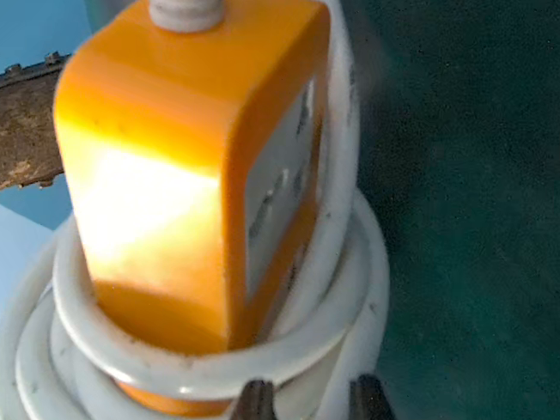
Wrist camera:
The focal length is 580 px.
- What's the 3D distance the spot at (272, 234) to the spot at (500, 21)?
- Approx. 0.054 m
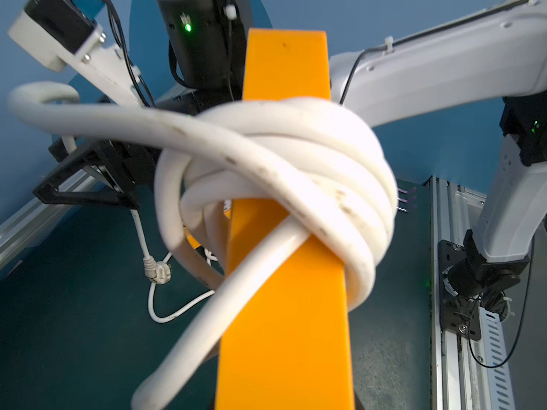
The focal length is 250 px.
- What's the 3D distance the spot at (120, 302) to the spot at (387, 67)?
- Approx. 0.467 m
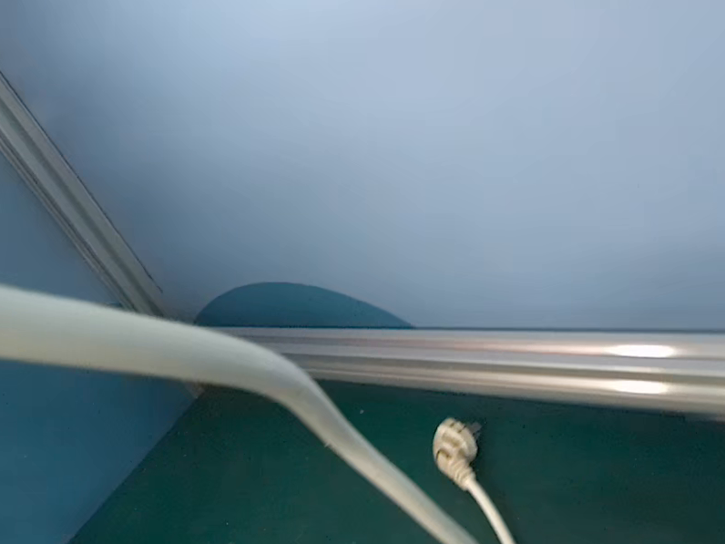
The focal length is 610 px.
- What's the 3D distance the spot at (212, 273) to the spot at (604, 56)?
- Approx. 0.465 m
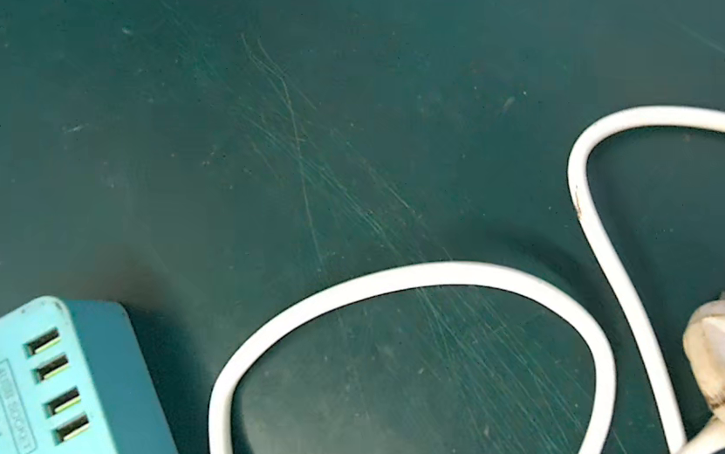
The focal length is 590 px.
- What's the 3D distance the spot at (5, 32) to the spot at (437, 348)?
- Approx. 0.240 m
